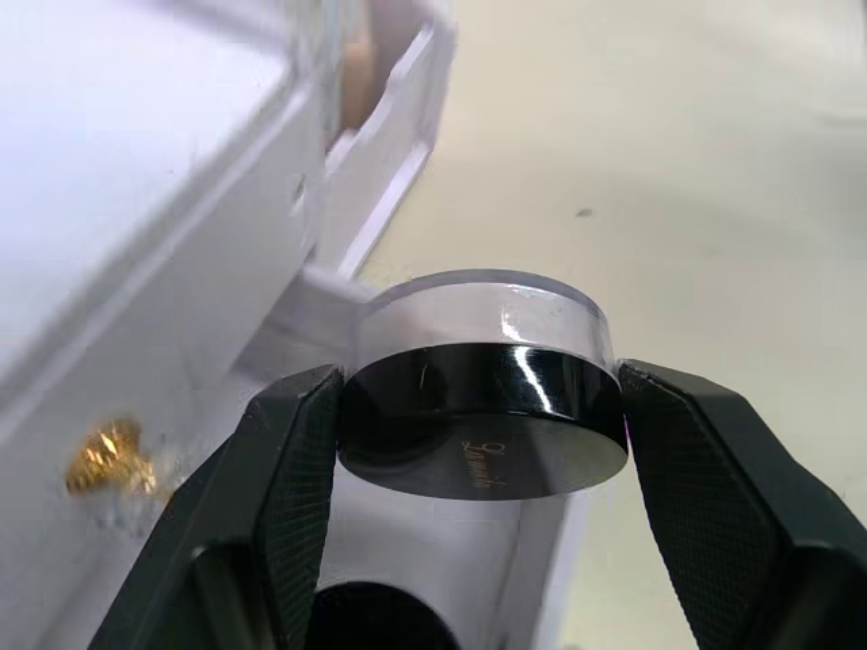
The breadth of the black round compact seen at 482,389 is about 0.047 m.
